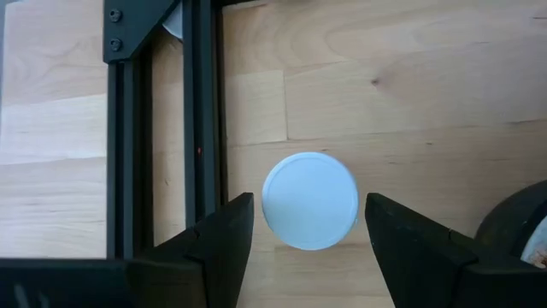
From the viewpoint of this photo, pixel (332,57) is 16.8 cm away.
Relative to the camera, pixel (491,198) sits at a depth of 14.4 cm.
The difference in camera distance, pixel (91,183) minus pixel (289,167), is 9.8 cm.
The depth at pixel (332,52) is 16.8 cm.
Pixel (431,50) lies at roughly 15.7 cm from the camera.
